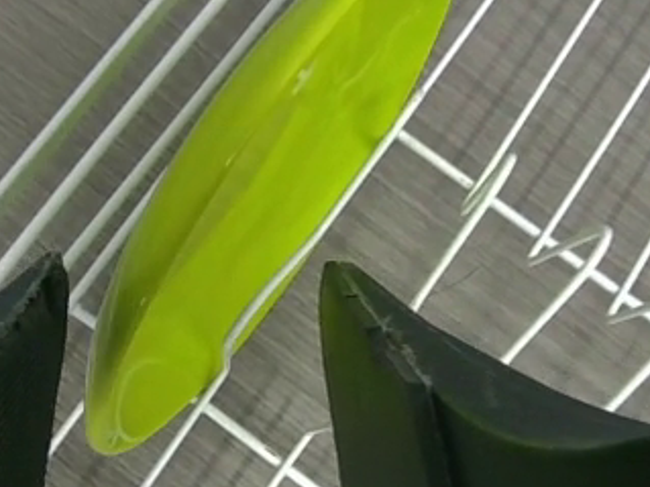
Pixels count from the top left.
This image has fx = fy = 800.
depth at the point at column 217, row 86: 10.8 inches
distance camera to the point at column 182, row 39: 10.7 inches
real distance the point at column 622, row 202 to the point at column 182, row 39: 6.7 inches
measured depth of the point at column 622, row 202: 12.0 inches
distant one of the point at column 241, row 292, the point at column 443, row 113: The point at column 443, row 113
